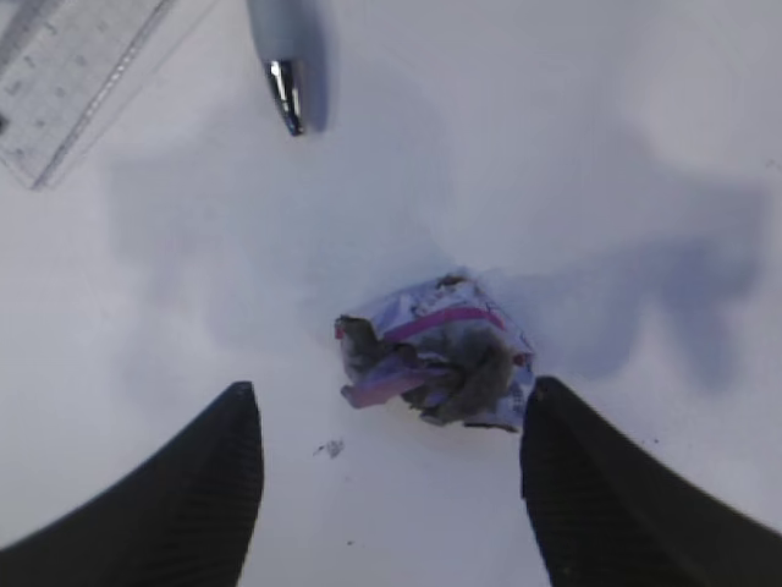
Query: Operator question: is the crumpled paper at pixel (434,355) on the right of the gripper? (Y/N)
Result: Y.
Query: How far does the arm still need to advance before the fingertips are even with the ruler at pixel (76,76)? In cm, please. No need to be exact. Just the number.
Result: 5
Query: Quick one: lateral offset from the jaws to the ruler at pixel (76,76)? In cm, please. No need to be exact.
Result: left: 7
